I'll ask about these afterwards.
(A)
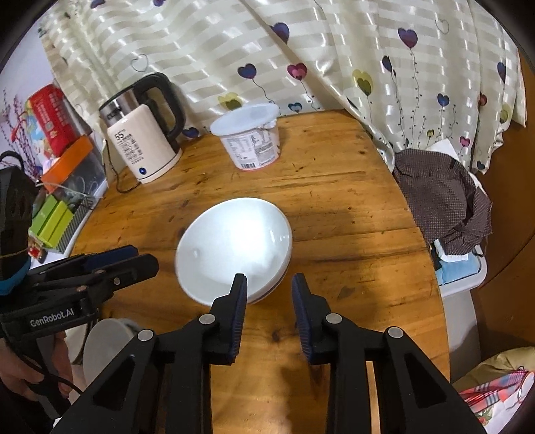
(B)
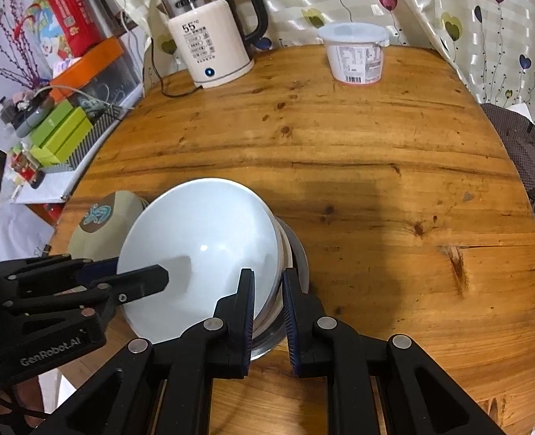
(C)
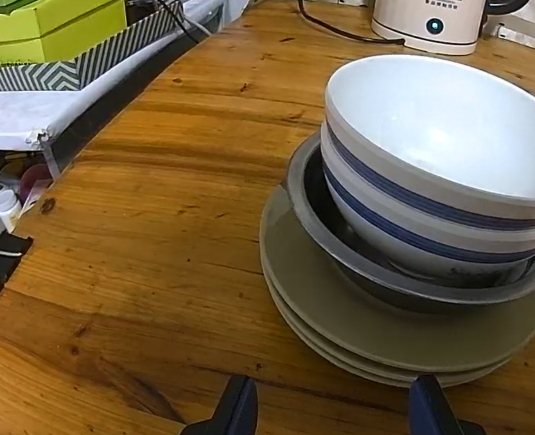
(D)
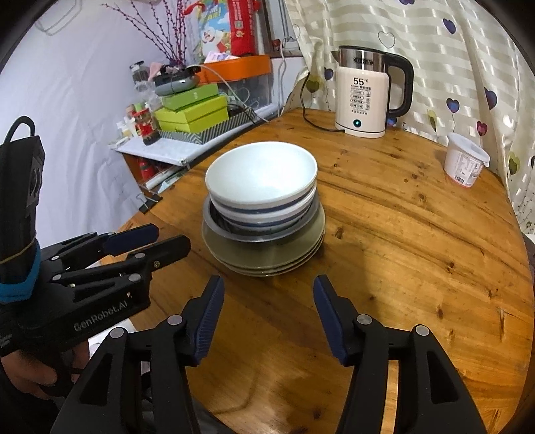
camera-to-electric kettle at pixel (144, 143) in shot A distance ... 377 mm
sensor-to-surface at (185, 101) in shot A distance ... 422 mm
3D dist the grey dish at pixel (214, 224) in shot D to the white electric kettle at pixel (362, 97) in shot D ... 444 mm
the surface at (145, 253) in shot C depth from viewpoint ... 240 mm
